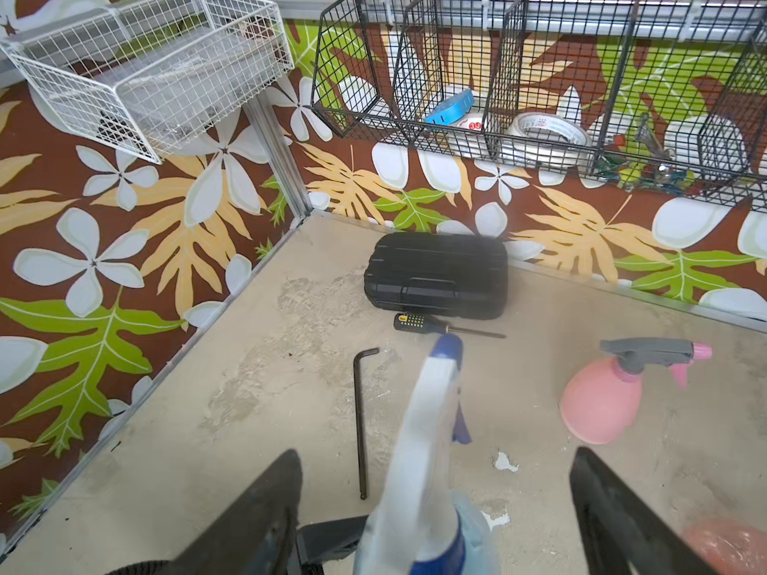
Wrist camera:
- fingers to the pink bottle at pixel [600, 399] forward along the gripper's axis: 9.1 in
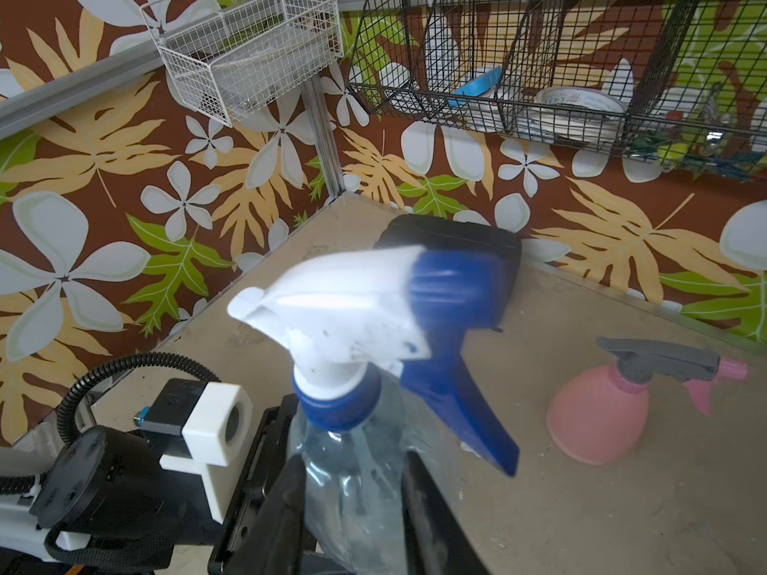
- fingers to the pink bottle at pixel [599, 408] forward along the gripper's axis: 7.3 in
